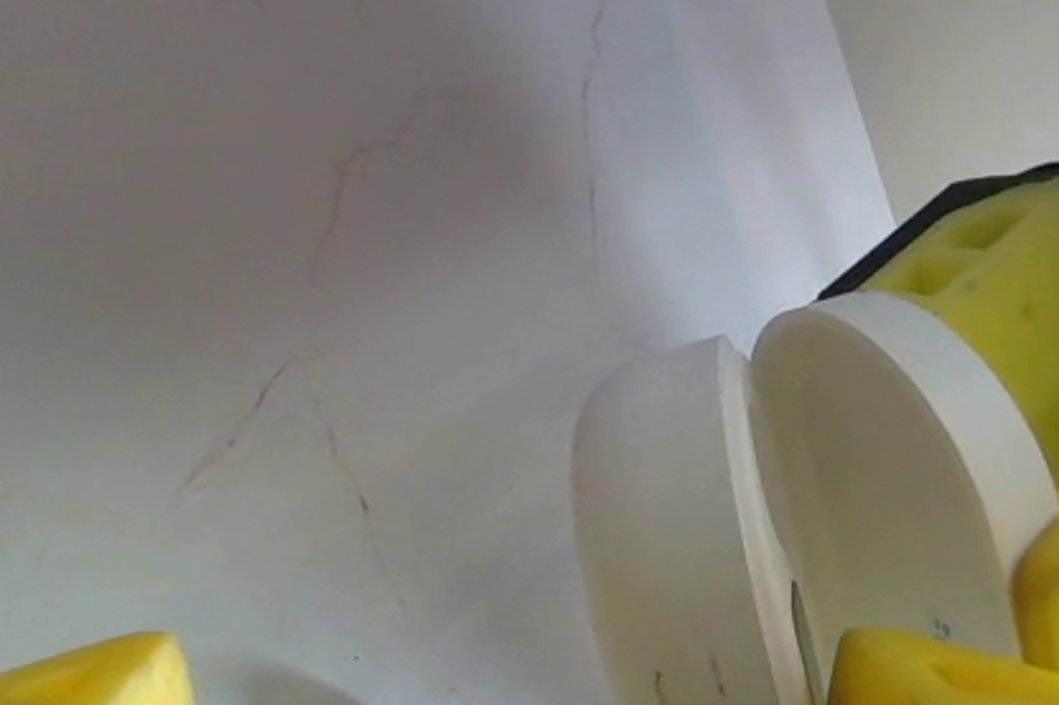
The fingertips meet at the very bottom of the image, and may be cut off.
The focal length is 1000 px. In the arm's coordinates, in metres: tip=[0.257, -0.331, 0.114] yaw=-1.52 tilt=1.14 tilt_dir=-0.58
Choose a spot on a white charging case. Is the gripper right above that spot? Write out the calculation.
White charging case: pixel (696, 650)
Spot straight below the gripper: (509, 681)
Offset right in the image ~ 0.004 m
Offset up in the image ~ 0.002 m
Image right, in the arm's axes = (cos(yaw), sin(yaw)) = (cos(-1.52), sin(-1.52)) = (0.051, -0.999)
Image up, in the arm's axes = (-sin(yaw), cos(yaw)) = (0.999, 0.051)
Move = offset right * image right + offset up * image up = 0.004 * (0.051, -0.999) + 0.002 * (0.999, 0.051) = (0.002, -0.004) m
New position = tip + move = (0.257, -0.331) + (0.002, -0.004) = (0.259, -0.335) m
Length of the move = sqrt(0.002**2 + (-0.004)**2) = 0.004 m
Lined up (within 0.02 m)? 0.004 < 0.02, so yes
